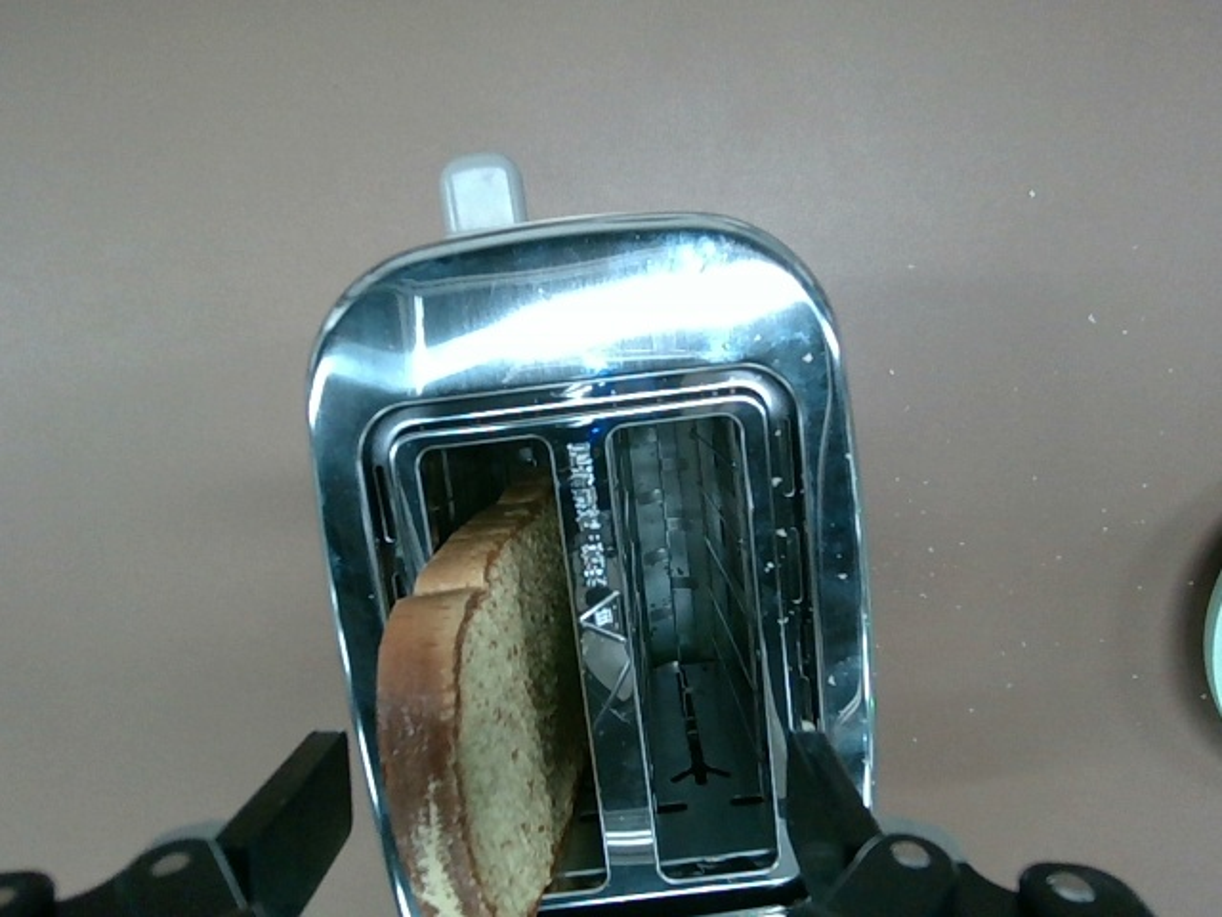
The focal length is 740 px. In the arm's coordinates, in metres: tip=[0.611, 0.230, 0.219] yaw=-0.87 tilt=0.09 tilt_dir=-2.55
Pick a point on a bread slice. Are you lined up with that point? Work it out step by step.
Bread slice: at (482, 717)
Where the gripper would land: (582, 656)
Error right in the picture ~ -0.024 m
Error up in the picture ~ -0.002 m
Picture right, in the arm's axes = (cos(yaw), sin(yaw)) = (cos(-0.87), sin(-0.87)) = (0.645, -0.764)
Picture up, in the arm's axes = (-sin(yaw), cos(yaw)) = (0.764, 0.645)
Move = error right * picture right + error up * picture up = -0.024 * (0.645, -0.764) + (-0.002) * (0.764, 0.645) = (-0.017, 0.017) m
New position = tip + move = (0.611, 0.230) + (-0.017, 0.017) = (0.594, 0.247) m
Distance to move = sqrt((-0.017)**2 + 0.017**2) = 0.024 m
Lined up (within 0.02 m)? 0.024 >= 0.02, so no
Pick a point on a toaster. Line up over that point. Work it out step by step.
Toaster: at (646, 362)
Where the gripper would land: (582, 656)
Error right in the picture ~ 0.019 m
Error up in the picture ~ 0.082 m
Picture right, in the arm's axes = (cos(yaw), sin(yaw)) = (cos(-0.87), sin(-0.87)) = (0.645, -0.764)
Picture up, in the arm's axes = (-sin(yaw), cos(yaw)) = (0.764, 0.645)
Move = error right * picture right + error up * picture up = 0.019 * (0.645, -0.764) + 0.082 * (0.764, 0.645) = (0.075, 0.038) m
New position = tip + move = (0.611, 0.230) + (0.075, 0.038) = (0.686, 0.268) m
Distance to move = sqrt(0.075**2 + 0.038**2) = 0.084 m
Already lined up (within 0.02 m)? 0.084 >= 0.02, so no
